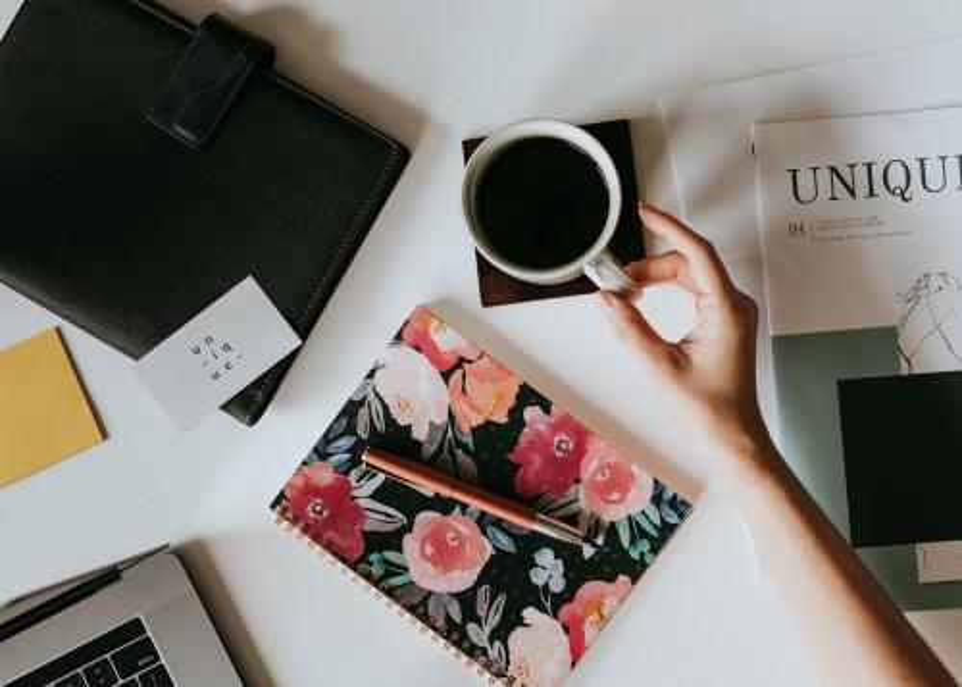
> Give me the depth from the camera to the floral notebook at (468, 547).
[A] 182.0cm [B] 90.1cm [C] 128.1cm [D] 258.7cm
B
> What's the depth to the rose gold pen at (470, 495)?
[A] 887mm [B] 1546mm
A
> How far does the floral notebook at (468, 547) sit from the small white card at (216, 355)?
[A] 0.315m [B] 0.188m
B
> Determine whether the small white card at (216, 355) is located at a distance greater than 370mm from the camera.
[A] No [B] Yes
B
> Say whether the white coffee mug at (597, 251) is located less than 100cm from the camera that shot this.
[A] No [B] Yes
B
